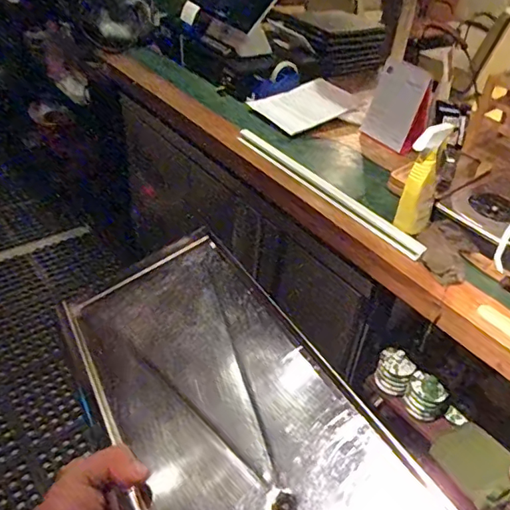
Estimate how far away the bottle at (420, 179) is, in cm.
103.4
